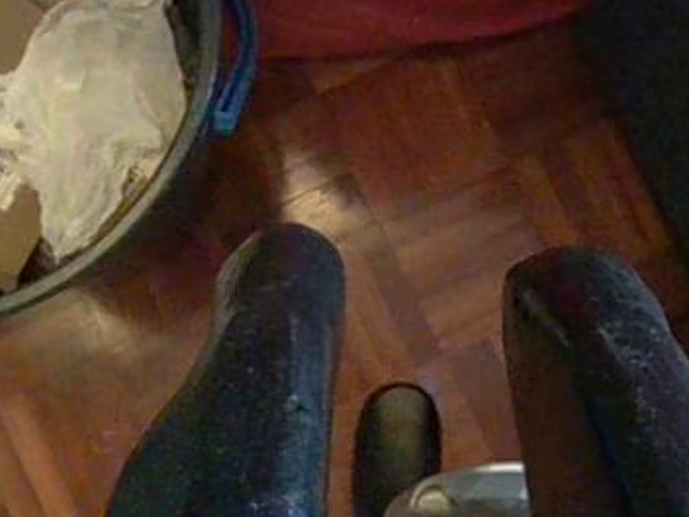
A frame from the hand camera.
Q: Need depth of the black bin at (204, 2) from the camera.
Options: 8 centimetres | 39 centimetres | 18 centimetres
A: 39 centimetres
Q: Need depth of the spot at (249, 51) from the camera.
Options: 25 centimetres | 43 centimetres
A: 43 centimetres
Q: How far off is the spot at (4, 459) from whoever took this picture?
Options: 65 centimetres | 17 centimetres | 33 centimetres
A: 65 centimetres
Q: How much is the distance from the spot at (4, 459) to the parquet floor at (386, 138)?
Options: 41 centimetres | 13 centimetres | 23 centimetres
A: 41 centimetres
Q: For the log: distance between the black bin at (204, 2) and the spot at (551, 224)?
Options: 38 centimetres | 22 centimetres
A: 38 centimetres
